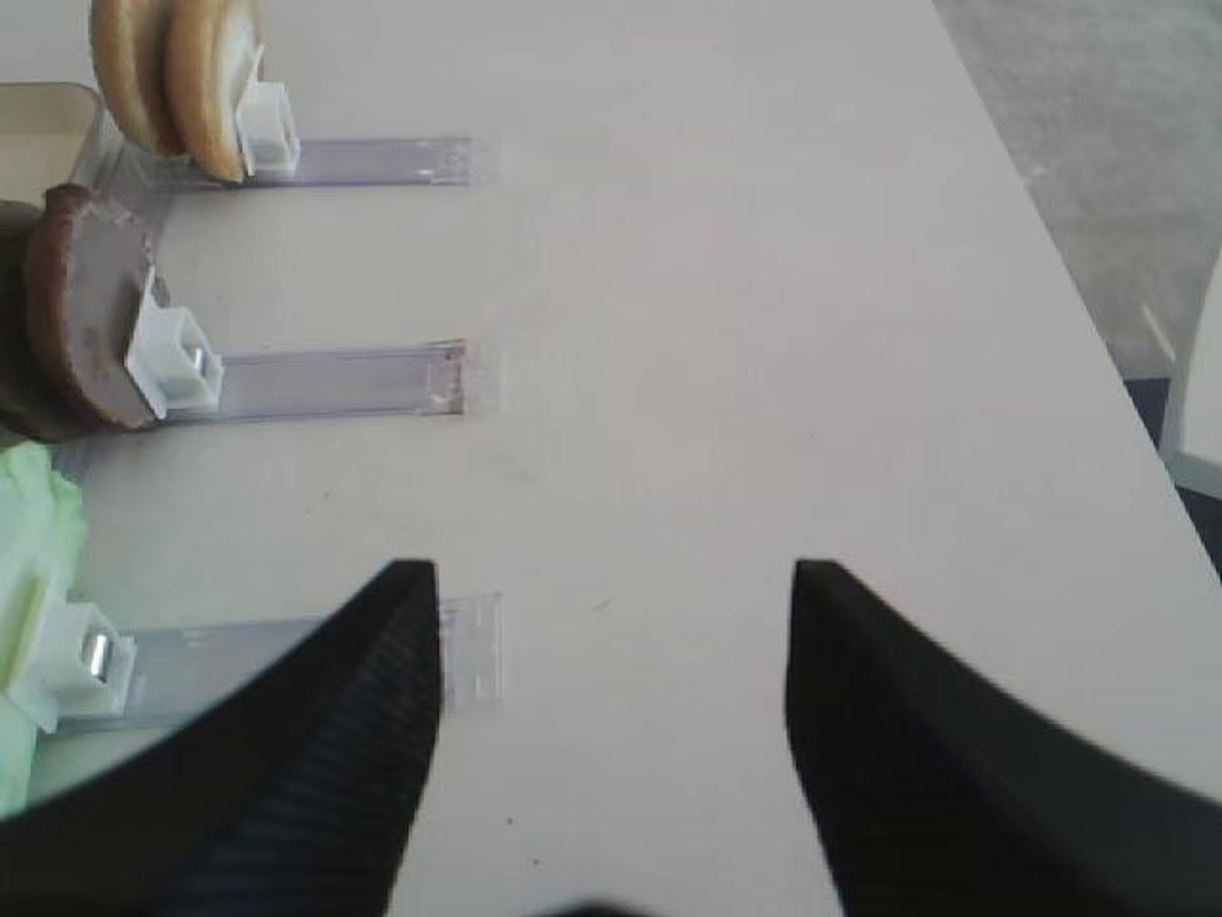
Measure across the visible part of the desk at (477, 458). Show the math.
Actual size ≈ 40.0 cm
Endpoints: (90, 458), (1156, 458)
Size in pixels = 1156 − 90 = 1066 px
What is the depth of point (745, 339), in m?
0.391
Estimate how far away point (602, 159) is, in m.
0.455
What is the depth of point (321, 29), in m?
0.503
